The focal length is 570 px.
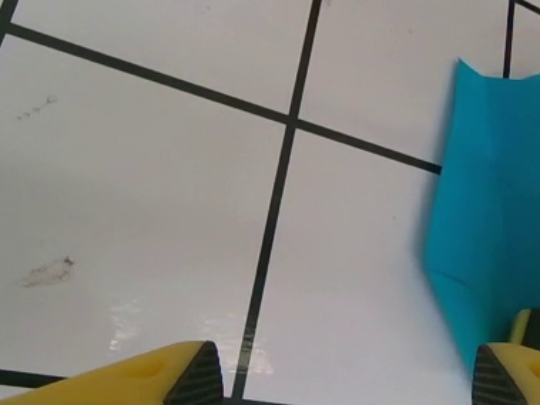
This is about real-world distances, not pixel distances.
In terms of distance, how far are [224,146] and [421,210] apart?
8.4cm

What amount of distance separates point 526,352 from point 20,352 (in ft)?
0.470

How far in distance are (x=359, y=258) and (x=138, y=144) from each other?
9.0cm

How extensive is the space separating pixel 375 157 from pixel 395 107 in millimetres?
24

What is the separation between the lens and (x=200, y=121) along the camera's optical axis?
20.0cm

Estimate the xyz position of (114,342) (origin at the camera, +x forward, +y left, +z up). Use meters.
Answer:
(0.181, 0.047, -0.042)

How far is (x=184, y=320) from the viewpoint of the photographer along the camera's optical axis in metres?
0.189

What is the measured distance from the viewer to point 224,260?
0.643 ft

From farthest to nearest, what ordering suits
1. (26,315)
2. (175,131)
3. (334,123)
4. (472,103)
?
(472,103) → (334,123) → (175,131) → (26,315)

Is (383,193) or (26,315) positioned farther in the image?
(383,193)

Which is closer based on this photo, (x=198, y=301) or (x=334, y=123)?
(x=198, y=301)

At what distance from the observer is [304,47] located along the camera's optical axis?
0.218 meters

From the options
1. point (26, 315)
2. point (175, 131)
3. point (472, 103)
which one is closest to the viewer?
point (26, 315)

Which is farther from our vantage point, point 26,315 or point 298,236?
point 298,236

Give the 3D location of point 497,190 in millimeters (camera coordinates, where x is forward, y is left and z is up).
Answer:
(240, -101, 5)

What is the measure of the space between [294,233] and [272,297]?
2.4 centimetres

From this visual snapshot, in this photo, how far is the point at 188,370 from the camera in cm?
8.3

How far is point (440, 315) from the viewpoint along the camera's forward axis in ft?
0.728

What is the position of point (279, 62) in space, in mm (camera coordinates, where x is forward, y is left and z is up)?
(214, -4, 54)

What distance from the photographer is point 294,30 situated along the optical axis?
0.713 ft

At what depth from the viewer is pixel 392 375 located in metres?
0.211

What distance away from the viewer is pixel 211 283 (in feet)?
0.635

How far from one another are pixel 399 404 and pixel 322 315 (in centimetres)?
4.5
